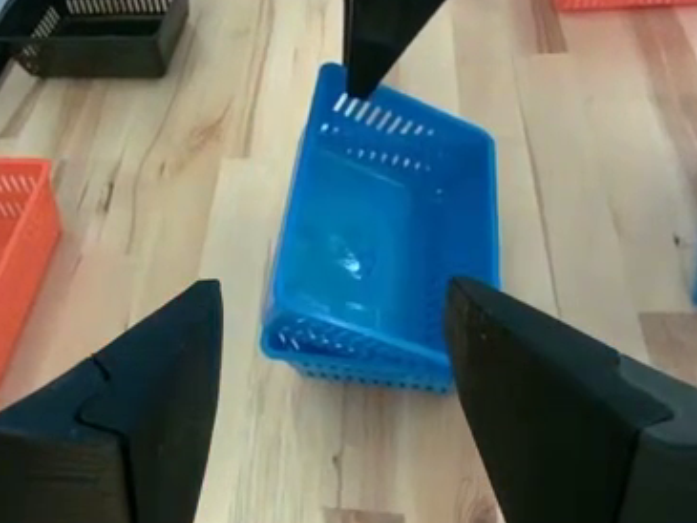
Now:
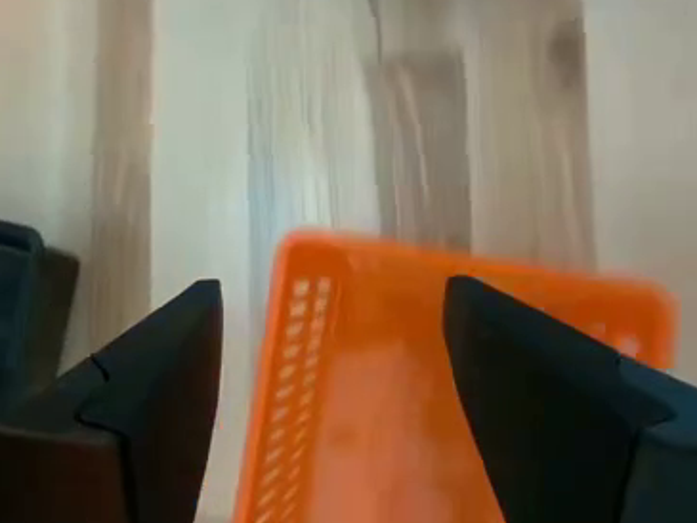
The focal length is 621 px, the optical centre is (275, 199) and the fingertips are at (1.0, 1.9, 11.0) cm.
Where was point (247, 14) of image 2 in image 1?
[237, 455]
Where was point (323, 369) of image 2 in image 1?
out of view
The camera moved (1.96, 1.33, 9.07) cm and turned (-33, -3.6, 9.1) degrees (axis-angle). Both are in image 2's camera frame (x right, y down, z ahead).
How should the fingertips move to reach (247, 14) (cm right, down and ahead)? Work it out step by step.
Match in image 1: (237, 455)
Lens distortion: small
Corrected for the turn = (237, 455) rotated by (33, 3.6, -9.1) degrees = (289, 84)
Parallax in y = 84 − 14 = 70 px
Pixels from centre = 84 − 199 = -115 px
Depth = (focal length × move down − pixels from centre × move ahead) / parallax = (621 × 1.33 − (-115) × 9.07) / 70 = (825.93 − (-1043.05)) / 70 = 1868.98 / 70 = 26.7 cm
Right of the camera = (x − centre x) × depth / focal length = (247 − 275) × 26.7 / 621 = -1.2 cm
Down from the camera = (y − centre y) × depth / focal length = (14 − 199) × 26.7 / 621 = -8.0 cm
Offset = (right, down, depth) − fingertips = (-1.2, -8.0, 26.7) − (1.0, 1.9, 11.0) = (-2.2, -9.9, 15.7) cm
Between the fingers? no
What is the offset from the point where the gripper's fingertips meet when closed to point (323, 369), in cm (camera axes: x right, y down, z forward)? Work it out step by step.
Match in image 1: out of view, so can't triangulate
Depth by eye ≈ 23.8 cm
Right of the camera = (x − centre x) × depth / focal length = (323 − 275) × 23.8 / 621 = 1.8 cm
Down from the camera = (y − centre y) × depth / focal length = (369 − 199) × 23.8 / 621 = 6.5 cm
Offset = (right, down, depth) − fingertips = (1.8, 6.5, 23.8) − (1.0, 1.9, 11.0) = (0.8, 4.6, 12.8) cm
Between the fingers? no
